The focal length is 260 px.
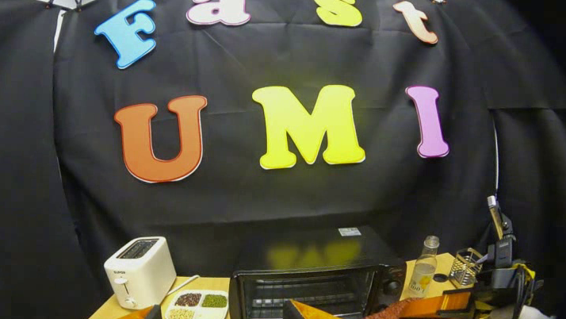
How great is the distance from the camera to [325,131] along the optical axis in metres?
0.791

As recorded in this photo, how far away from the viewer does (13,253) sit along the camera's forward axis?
0.346 metres

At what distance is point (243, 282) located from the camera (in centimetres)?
38.8

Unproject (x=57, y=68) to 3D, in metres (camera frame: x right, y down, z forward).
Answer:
(-0.772, -0.442, 0.599)

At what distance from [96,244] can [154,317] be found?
85.5cm

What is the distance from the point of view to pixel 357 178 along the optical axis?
790mm

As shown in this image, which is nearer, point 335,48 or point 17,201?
point 17,201

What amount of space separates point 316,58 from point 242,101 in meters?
0.312

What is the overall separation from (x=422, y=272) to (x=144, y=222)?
815 mm

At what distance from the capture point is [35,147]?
502 mm

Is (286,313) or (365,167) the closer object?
(286,313)

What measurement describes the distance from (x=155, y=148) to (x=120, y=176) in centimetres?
15.8

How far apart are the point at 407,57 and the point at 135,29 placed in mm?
990

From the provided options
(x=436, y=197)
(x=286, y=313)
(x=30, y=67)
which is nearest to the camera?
(x=286, y=313)

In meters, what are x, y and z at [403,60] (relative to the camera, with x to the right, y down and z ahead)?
(0.470, -0.428, 0.804)

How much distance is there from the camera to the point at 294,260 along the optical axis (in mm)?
421

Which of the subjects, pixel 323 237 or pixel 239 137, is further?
pixel 239 137

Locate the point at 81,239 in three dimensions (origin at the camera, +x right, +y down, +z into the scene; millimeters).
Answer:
(-687, 294, 625)

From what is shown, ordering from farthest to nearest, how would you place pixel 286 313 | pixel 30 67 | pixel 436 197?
pixel 436 197
pixel 30 67
pixel 286 313

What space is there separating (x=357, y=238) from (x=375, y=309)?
7.07 inches

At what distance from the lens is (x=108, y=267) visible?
1.403 feet

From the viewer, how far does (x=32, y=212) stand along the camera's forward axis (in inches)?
17.96

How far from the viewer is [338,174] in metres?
0.783
